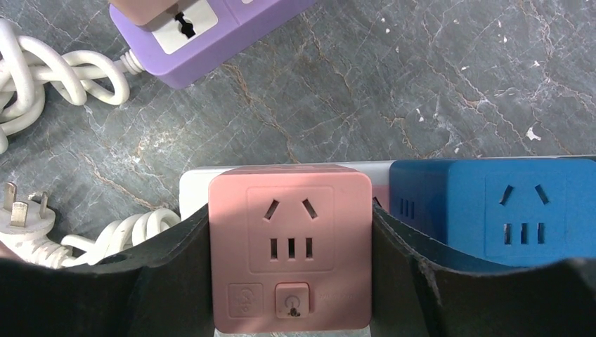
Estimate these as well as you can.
In this image, the depth of the blue cube near (506, 210) is roughly 11.0 cm.
Of the pair the white strip near (193, 184) and point (248, 313), the one farther out is the white strip near (193, 184).
Comparing the pink plug near (290, 246) with point (50, 34), the nearer to the camera is the pink plug near (290, 246).
